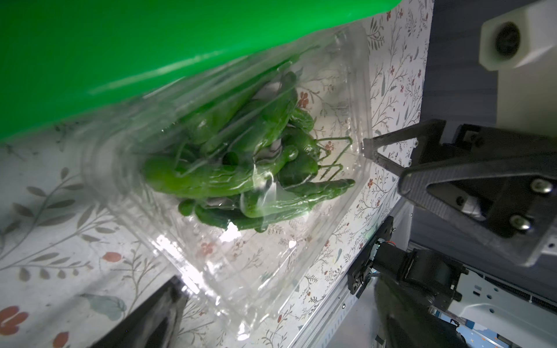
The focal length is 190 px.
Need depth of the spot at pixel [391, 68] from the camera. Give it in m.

Approximately 0.323m.

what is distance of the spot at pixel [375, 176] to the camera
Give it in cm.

Approximately 38.0cm.

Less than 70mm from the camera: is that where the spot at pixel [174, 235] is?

No.

